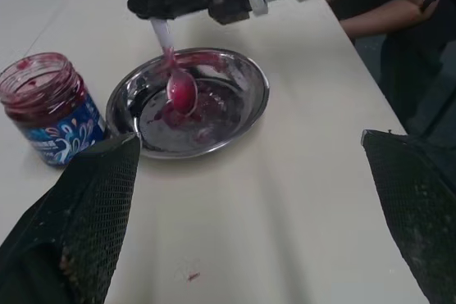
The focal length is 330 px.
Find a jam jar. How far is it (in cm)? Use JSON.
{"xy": [41, 91], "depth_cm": 21.7}
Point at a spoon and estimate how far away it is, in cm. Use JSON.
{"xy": [181, 88], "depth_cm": 28.2}
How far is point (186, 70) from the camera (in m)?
0.323
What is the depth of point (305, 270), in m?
0.188
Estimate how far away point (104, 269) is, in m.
0.070
